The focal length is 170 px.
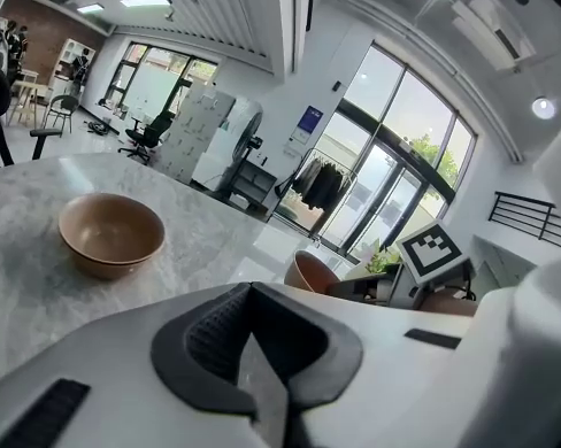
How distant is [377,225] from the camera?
375.5 cm

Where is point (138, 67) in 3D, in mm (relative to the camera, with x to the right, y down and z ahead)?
(-3623, -4134, 2514)

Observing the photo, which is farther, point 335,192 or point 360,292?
point 335,192

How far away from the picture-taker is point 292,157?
10.069 ft

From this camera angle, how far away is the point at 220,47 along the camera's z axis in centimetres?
229.0

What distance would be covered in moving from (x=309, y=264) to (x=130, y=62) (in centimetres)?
647.7

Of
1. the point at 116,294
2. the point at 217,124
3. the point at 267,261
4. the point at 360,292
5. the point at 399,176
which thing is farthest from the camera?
the point at 399,176

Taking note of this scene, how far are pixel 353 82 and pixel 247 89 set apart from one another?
2155mm

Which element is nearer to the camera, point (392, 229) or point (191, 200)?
point (191, 200)

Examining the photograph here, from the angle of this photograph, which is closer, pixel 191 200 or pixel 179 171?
pixel 191 200

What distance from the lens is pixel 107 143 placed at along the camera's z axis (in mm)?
2248

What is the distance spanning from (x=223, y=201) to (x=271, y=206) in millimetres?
1041

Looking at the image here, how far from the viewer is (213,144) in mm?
2554

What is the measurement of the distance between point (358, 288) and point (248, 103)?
3157mm

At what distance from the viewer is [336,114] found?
3018 millimetres

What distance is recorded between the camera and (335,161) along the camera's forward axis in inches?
127.47

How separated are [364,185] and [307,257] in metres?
3.730

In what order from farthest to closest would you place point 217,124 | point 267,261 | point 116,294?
1. point 217,124
2. point 267,261
3. point 116,294

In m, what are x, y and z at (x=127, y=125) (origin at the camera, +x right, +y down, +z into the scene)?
(-3.363, -2.141, 2.556)

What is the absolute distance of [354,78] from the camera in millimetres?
2764

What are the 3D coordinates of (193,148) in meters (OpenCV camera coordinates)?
(-1.485, -1.300, 2.584)

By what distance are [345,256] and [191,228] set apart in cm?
404.2

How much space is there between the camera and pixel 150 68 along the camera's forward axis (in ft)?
8.436
